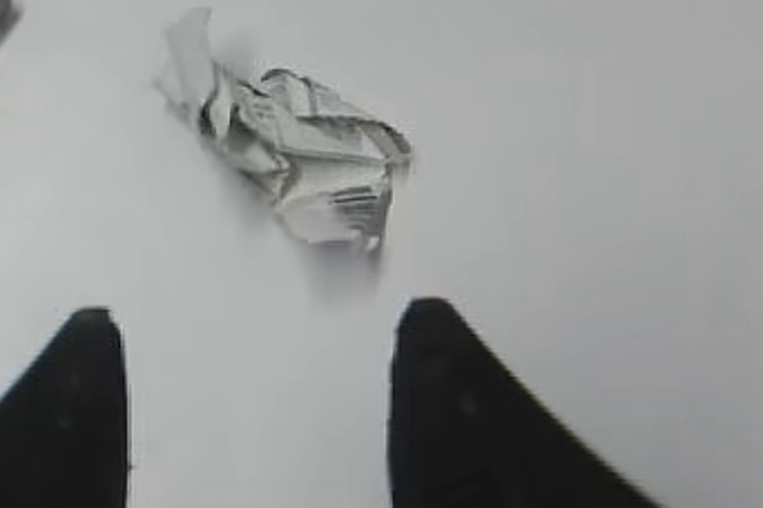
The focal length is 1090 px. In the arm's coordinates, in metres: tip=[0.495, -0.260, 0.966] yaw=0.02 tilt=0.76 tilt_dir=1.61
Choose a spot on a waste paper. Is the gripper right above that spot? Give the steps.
Waste paper: pixel (293, 143)
Where the gripper would land: (270, 478)
Offset right in the image: about 0.008 m
Offset up in the image: about 0.088 m
Image right, in the arm's axes = (cos(yaw), sin(yaw)) = (cos(0.02), sin(0.02)) = (1.000, 0.020)
Image up, in the arm's axes = (-sin(yaw), cos(yaw)) = (-0.020, 1.000)
Move = offset right * image right + offset up * image up = 0.008 * (1.000, 0.020) + 0.088 * (-0.020, 1.000) = (0.006, 0.088) m
New position = tip + move = (0.495, -0.260) + (0.006, 0.088) = (0.501, -0.172) m
Distance to move = sqrt(0.006^2 + 0.088^2) = 0.088 m
Lined up (within 0.02 m)? 0.088 >= 0.02, so no
